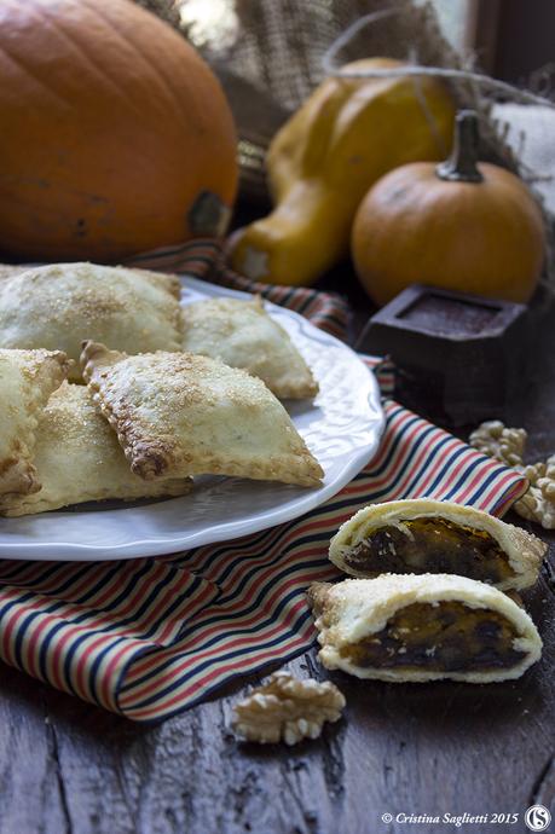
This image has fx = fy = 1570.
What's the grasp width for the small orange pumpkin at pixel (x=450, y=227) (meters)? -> 0.089 meters
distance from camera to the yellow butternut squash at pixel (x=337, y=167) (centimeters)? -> 81.7 centimeters
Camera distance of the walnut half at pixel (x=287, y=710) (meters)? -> 0.492 meters
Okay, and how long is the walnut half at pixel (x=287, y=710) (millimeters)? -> 36 millimeters
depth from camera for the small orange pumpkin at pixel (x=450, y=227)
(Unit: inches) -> 28.8 inches
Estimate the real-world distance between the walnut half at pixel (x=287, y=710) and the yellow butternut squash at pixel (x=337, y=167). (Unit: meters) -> 0.395 meters
